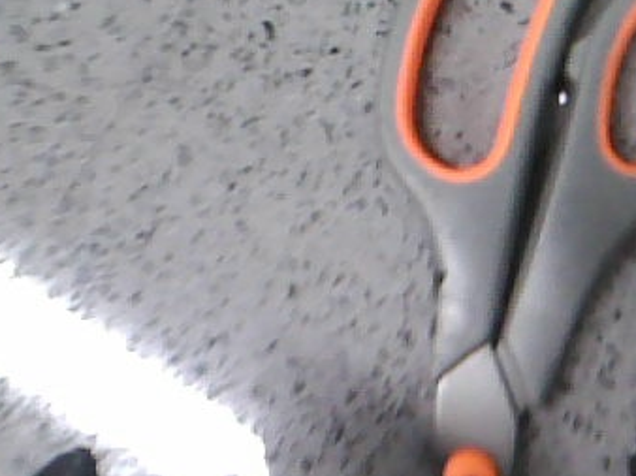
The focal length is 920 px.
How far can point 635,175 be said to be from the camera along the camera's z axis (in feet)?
0.549

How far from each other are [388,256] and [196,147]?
0.152 ft

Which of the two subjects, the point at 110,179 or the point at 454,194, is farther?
the point at 110,179

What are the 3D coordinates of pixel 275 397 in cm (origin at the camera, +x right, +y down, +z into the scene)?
(-0.8, 3.2, 18.4)

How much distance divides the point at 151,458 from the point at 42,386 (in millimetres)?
27

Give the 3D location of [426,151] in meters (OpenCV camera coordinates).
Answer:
(0.021, -0.017, 0.179)

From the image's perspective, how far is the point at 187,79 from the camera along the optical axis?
0.196m

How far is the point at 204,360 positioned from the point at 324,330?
0.083 feet

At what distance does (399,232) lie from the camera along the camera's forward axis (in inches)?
7.27

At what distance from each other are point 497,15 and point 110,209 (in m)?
0.089

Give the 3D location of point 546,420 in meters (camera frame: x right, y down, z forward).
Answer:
(0.044, 0.035, 0.175)

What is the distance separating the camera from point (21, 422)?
0.626 feet

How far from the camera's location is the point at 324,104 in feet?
0.626

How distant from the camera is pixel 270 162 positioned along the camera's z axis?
0.191m

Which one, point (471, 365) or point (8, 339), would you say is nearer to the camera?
point (471, 365)

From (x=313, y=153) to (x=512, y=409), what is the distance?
0.065m

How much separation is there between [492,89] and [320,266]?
0.050 m

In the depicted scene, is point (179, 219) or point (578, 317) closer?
point (578, 317)

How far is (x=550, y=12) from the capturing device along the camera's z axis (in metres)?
0.173

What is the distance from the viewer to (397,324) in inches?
7.16

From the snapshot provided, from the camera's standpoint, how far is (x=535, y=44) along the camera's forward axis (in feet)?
0.568
